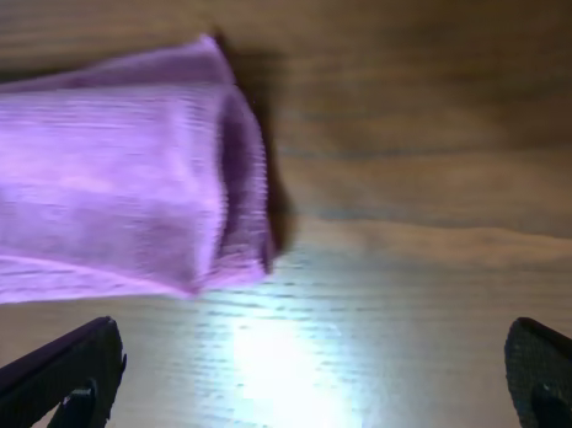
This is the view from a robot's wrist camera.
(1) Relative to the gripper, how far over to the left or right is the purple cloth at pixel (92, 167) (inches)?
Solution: 3.5 inches to the left
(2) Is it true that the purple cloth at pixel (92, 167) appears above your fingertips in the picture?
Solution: yes
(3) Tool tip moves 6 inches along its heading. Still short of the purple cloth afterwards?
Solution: no
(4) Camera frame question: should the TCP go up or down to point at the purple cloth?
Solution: up
